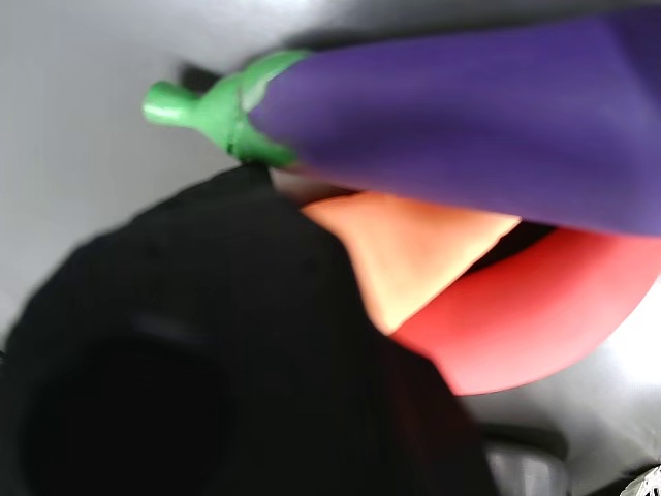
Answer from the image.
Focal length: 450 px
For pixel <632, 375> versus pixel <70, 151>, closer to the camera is pixel <70, 151>.
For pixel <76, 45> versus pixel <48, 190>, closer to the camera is pixel <76, 45>.
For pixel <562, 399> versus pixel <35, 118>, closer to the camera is pixel <35, 118>.
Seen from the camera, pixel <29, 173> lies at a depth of 5.9in.
